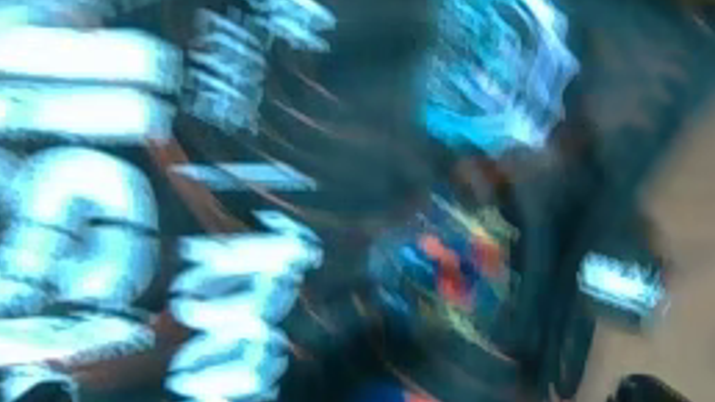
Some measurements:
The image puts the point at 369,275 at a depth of 30 cm.
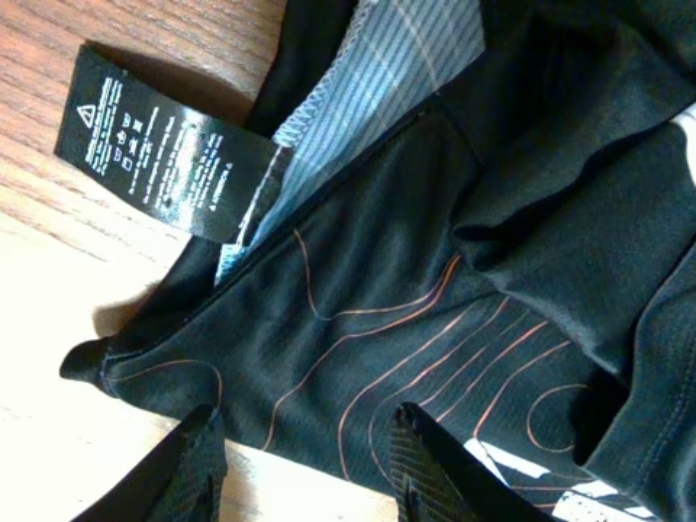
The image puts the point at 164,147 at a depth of 10 cm.
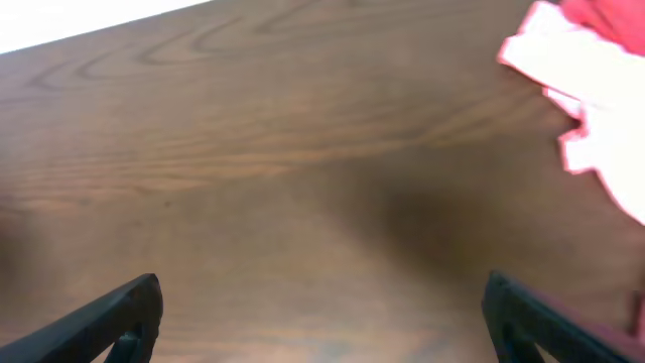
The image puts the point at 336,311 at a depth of 29 cm.
